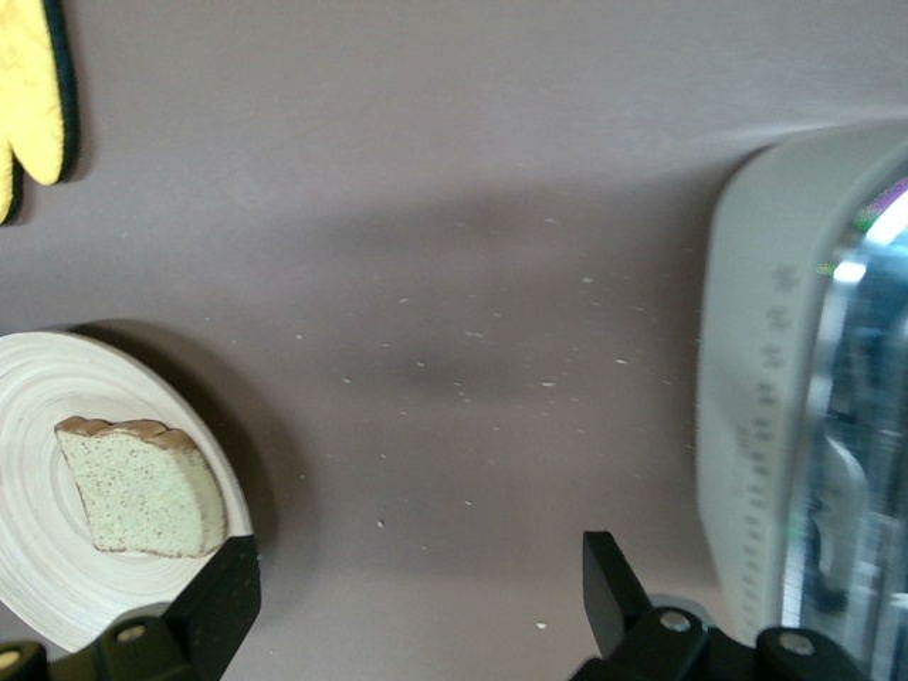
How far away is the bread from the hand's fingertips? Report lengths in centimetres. 32.8
